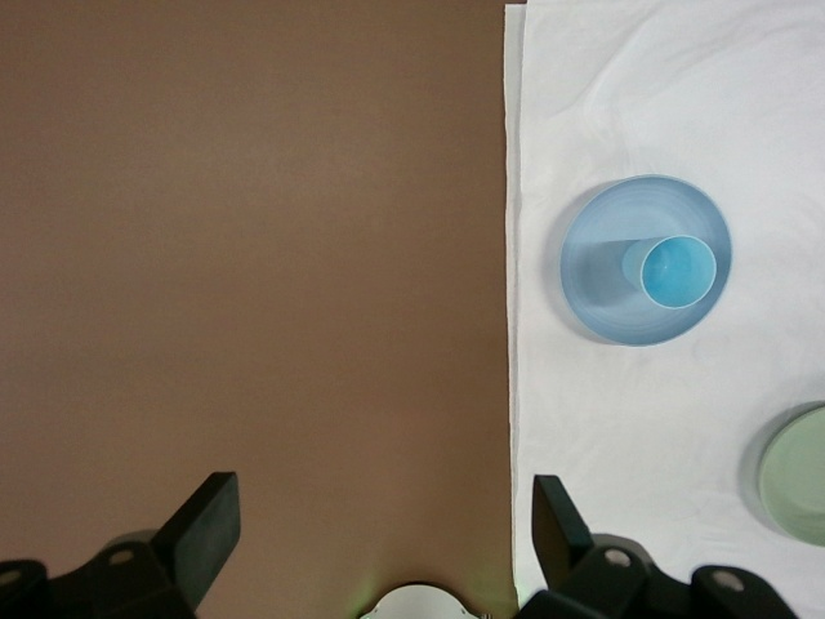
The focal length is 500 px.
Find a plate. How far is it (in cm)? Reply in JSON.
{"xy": [600, 276], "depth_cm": 59.6}
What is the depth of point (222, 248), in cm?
61.8
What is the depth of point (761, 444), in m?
0.635
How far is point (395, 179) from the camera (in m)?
0.592
